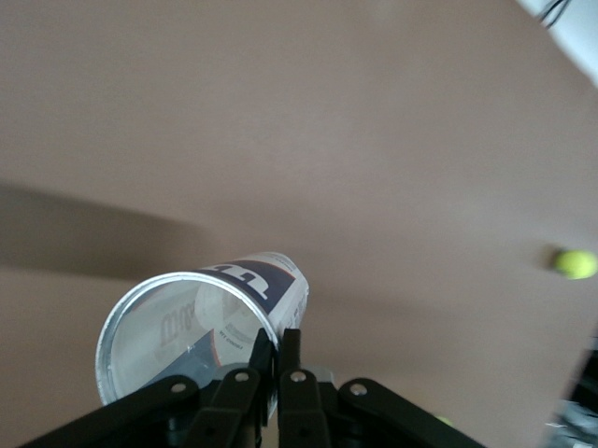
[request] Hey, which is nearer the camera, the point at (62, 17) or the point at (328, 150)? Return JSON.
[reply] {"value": "point at (62, 17)"}
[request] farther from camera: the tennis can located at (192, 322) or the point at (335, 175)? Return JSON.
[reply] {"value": "point at (335, 175)"}
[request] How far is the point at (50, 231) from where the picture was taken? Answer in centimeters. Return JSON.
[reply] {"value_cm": 36.0}
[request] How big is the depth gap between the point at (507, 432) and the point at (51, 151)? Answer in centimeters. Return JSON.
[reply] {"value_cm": 60.8}
